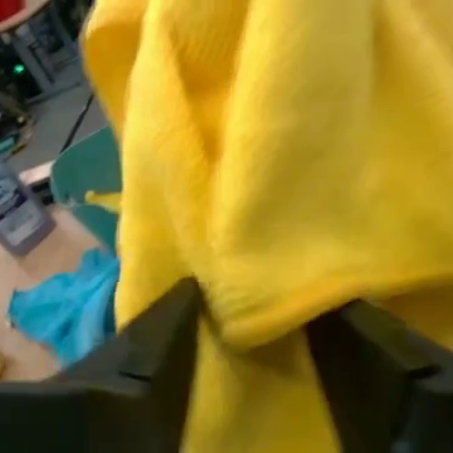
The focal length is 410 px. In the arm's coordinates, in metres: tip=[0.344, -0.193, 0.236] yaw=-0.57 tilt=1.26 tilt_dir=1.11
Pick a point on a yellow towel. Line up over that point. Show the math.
Yellow towel: pixel (366, 157)
Where the gripper would land: (249, 302)
Gap right in the picture ~ 0.037 m
Gap up in the picture ~ 0.014 m
Picture right, in the arm's axes = (cos(yaw), sin(yaw)) = (cos(-0.57), sin(-0.57)) = (0.842, -0.540)
Picture up, in the arm's axes = (-sin(yaw), cos(yaw)) = (0.540, 0.842)
Move = gap right * picture right + gap up * picture up = 0.037 * (0.842, -0.540) + 0.014 * (0.540, 0.842) = (0.039, -0.008) m
Goal = tip + move = (0.344, -0.193) + (0.039, -0.008) = (0.383, -0.201) m
Distance to move = sqrt(0.039**2 + (-0.008)**2) = 0.040 m
Lined up before moving (within 0.02 m)? 0.040 >= 0.02, so no
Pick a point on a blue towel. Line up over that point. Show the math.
Blue towel: pixel (59, 312)
Where the gripper would land: (249, 302)
Gap right in the picture ~ -0.285 m
Gap up in the picture ~ 0.252 m (measured in the arm's xy plane; from this camera angle, the point appears below the landing spot)
Picture right, in the arm's axes = (cos(yaw), sin(yaw)) = (cos(-0.57), sin(-0.57)) = (0.842, -0.540)
Picture up, in the arm's axes = (-sin(yaw), cos(yaw)) = (0.540, 0.842)
Move = gap right * picture right + gap up * picture up = -0.285 * (0.842, -0.540) + 0.252 * (0.540, 0.842) = (-0.104, 0.366) m
Goal = tip + move = (0.344, -0.193) + (-0.104, 0.366) = (0.240, 0.173) m
Distance to move = sqrt((-0.104)**2 + 0.366**2) = 0.380 m
Lined up before moving (within 0.02 m)? 0.380 >= 0.02, so no
